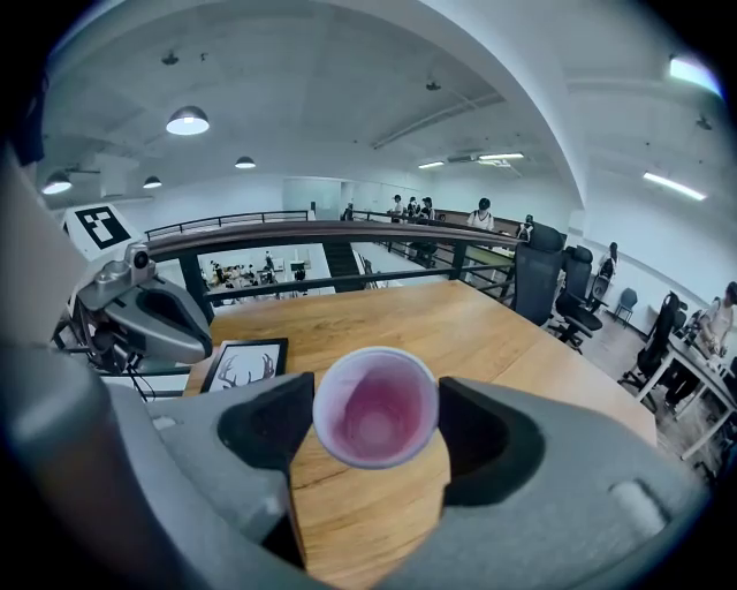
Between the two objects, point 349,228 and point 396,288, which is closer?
point 349,228

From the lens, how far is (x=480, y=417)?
0.168 ft

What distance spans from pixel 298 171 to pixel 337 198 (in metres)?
1.512

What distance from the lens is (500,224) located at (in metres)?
4.380

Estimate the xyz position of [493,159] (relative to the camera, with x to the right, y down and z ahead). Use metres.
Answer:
(3.146, -3.431, 3.379)

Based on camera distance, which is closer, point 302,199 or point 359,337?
point 359,337

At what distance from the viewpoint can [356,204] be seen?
17.773ft

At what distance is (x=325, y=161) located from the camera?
15.077 feet

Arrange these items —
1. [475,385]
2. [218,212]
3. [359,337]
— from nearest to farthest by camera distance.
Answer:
[475,385]
[359,337]
[218,212]

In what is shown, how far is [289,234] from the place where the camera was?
20.61 inches

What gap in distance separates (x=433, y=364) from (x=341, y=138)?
639.3cm

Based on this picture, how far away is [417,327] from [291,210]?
588.7 centimetres

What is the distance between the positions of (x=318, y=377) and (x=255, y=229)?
1.579 feet

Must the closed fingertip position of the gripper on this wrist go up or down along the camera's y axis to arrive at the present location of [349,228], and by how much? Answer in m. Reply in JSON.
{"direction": "up", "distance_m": 0.277}

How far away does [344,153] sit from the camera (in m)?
4.665

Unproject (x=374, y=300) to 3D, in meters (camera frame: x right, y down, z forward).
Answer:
(0.005, 0.033, 0.581)

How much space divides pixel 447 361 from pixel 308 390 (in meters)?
0.363

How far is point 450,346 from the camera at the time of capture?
0.406 metres

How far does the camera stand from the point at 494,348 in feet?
1.308

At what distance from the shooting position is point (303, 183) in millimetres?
4747

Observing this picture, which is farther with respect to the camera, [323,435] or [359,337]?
[359,337]

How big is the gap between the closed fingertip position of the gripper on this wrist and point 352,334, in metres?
0.320

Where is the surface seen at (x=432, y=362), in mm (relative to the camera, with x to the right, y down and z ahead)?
(130, 159, 357)

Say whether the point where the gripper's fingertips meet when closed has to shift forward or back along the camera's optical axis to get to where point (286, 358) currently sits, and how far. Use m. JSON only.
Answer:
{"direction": "forward", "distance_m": 0.208}

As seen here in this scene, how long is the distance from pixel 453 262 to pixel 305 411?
1090 millimetres

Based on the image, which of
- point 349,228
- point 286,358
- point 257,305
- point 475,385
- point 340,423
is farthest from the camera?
point 349,228

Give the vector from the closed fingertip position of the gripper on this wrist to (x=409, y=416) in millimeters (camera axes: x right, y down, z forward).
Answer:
(30, 28, -11)
